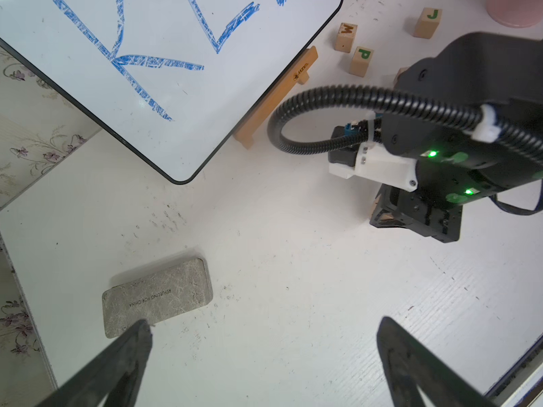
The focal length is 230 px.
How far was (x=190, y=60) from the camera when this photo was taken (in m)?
0.283

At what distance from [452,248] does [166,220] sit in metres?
0.449

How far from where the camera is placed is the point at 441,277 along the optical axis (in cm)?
32.9

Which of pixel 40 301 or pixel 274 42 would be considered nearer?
pixel 274 42

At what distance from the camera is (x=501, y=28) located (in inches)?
16.03

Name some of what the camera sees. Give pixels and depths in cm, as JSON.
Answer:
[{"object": "grey card", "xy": [156, 297], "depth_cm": 33.4}]

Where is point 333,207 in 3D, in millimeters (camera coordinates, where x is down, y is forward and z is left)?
(5, 369, -98)

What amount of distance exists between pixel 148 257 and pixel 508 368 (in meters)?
0.527

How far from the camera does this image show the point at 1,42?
18.3 centimetres

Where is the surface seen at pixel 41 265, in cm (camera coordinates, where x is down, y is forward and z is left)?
(10.5, 40.4, 41.9)

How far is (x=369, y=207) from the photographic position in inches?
14.25

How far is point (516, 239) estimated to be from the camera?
329 mm

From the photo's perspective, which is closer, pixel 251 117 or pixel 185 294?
pixel 185 294

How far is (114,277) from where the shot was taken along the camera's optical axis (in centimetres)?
38.3

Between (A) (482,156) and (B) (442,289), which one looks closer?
(A) (482,156)

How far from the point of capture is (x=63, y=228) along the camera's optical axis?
417 mm

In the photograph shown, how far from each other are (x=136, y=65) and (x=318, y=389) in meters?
0.442

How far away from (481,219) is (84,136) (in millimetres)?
735
